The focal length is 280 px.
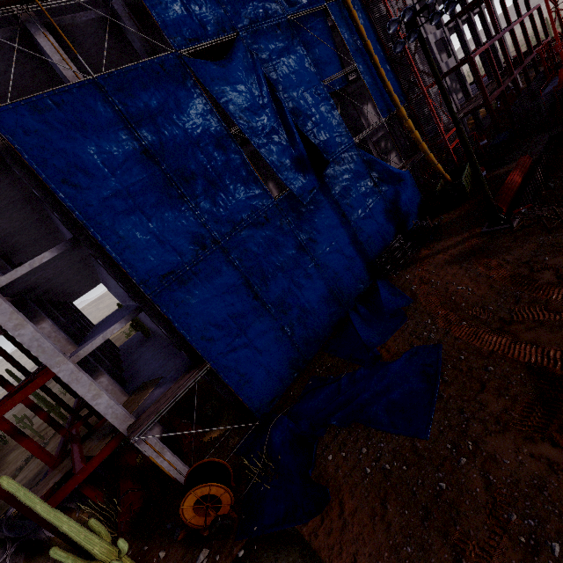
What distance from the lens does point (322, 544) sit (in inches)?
312

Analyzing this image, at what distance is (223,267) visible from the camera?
13.4 meters

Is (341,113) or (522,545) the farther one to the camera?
(341,113)

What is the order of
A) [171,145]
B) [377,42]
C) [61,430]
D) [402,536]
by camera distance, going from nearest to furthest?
1. [402,536]
2. [171,145]
3. [61,430]
4. [377,42]

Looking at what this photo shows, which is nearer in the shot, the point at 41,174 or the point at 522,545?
the point at 522,545

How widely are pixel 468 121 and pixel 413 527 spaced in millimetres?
48523

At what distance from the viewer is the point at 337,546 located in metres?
7.67

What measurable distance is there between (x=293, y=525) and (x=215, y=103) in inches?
924

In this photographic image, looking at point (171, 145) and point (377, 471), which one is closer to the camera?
point (377, 471)

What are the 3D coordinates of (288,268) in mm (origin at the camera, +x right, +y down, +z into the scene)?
(357, -691, 15242)

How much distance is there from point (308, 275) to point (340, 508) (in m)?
10.3

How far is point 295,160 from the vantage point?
15.6m

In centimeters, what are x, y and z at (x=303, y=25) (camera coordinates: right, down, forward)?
(141, -1614, 1772)

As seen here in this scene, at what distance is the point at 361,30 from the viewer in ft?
63.0

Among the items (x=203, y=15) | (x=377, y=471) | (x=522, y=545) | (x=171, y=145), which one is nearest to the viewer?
(x=522, y=545)

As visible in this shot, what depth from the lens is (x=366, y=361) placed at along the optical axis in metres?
12.9

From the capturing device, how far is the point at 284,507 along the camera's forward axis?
9.45m

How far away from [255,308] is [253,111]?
33.2ft

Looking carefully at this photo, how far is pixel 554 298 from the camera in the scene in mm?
9898

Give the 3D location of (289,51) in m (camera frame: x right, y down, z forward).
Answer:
(0.49, -13.41, 16.41)

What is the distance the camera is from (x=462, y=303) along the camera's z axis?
12.3 meters

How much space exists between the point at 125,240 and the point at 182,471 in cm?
1102

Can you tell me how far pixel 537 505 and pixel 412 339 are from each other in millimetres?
6612
